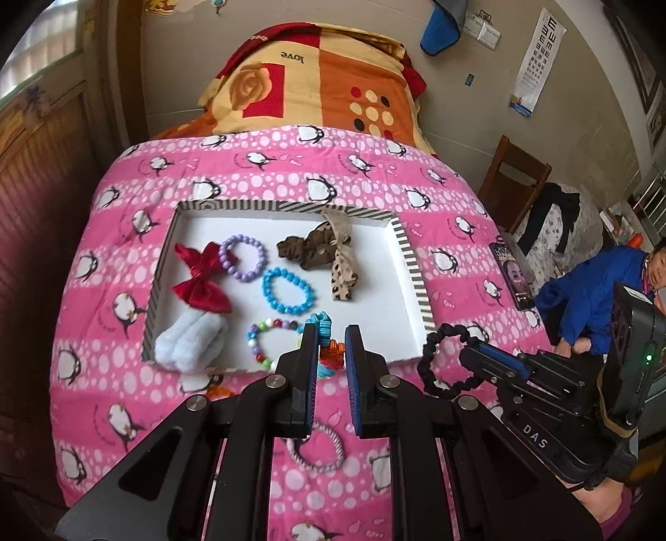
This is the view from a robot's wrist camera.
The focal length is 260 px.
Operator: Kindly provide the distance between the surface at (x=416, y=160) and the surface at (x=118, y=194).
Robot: 60.4 centimetres
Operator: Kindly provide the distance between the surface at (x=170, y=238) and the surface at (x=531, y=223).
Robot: 157.3 centimetres
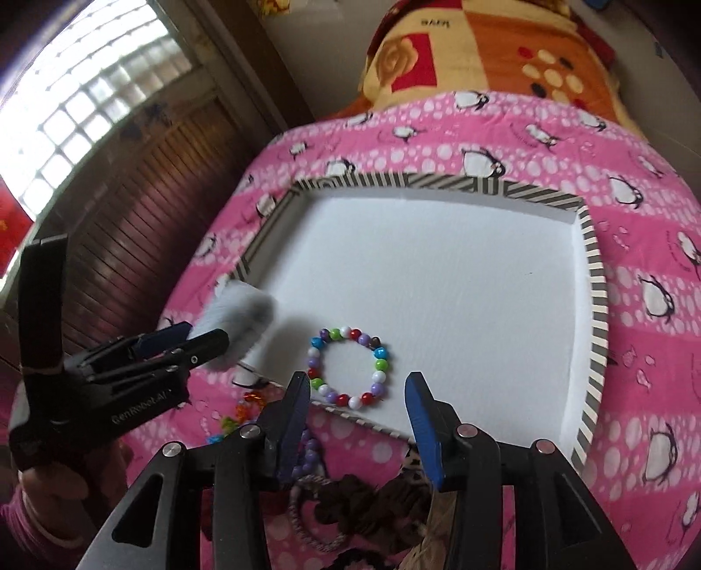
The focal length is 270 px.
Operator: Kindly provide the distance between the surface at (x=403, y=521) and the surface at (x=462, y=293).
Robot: 17.2 centimetres
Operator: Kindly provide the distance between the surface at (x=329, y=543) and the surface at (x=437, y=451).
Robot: 15.3 centimetres
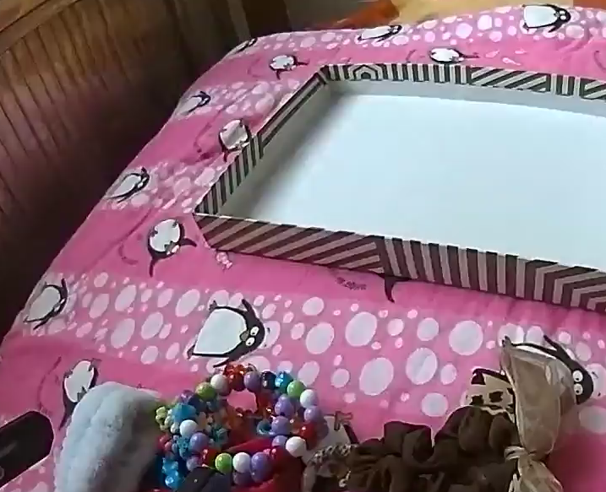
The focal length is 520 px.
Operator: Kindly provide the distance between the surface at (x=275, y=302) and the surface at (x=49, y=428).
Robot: 17.7 centimetres
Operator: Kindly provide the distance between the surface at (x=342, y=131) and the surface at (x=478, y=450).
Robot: 32.6 centimetres
